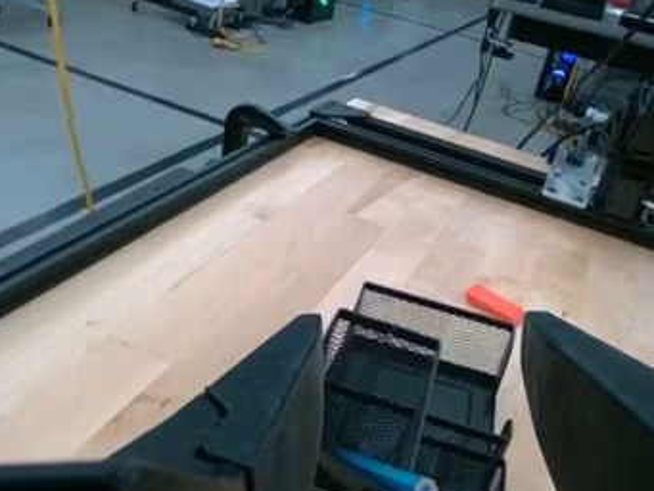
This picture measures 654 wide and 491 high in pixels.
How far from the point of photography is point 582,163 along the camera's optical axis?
0.76m

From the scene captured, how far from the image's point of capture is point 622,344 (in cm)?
48.8

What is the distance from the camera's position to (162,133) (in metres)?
2.71

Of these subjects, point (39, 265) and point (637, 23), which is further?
point (637, 23)

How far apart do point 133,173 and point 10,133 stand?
0.56m

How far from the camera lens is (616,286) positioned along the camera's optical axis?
0.56 meters

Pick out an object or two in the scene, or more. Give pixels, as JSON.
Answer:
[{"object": "organizer", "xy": [409, 396]}]

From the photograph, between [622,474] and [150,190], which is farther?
[150,190]

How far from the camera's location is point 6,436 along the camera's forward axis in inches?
13.12

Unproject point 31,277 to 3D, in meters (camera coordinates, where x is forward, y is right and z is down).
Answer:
(0.423, -0.195, 0.021)

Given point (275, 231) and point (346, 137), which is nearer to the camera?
point (275, 231)

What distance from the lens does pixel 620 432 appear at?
72 mm

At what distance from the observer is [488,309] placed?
1.628 feet

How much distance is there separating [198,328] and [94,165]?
83.68 inches

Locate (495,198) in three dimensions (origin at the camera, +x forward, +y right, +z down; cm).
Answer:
(68.2, 18.9, -5.3)

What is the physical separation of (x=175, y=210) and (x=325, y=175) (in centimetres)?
18.3

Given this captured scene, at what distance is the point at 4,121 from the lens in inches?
100.78

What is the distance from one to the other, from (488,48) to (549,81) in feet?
8.17
